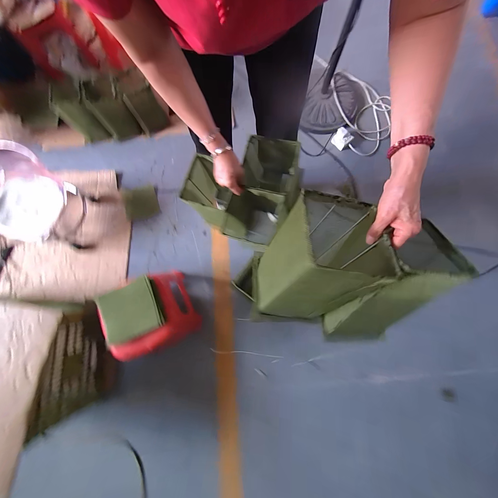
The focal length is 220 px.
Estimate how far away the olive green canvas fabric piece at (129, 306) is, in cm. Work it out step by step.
Edges: (102, 325), (157, 302)
True size ≈ 21.0 cm
Apparent size = sqrt((157 - 102)^2 + (325 - 302)^2) = 60 px
Depth = focal length * true size / apparent size = 220 * 21.0 / 60 = 77.0 cm
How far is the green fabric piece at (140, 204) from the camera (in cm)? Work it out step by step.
Edges: (124, 206), (158, 200)
True size ≈ 18.5 cm
Apparent size = sqrt((158 - 124)^2 + (206 - 200)^2) = 35 px
Depth = focal length * true size / apparent size = 220 * 18.5 / 35 = 116.3 cm
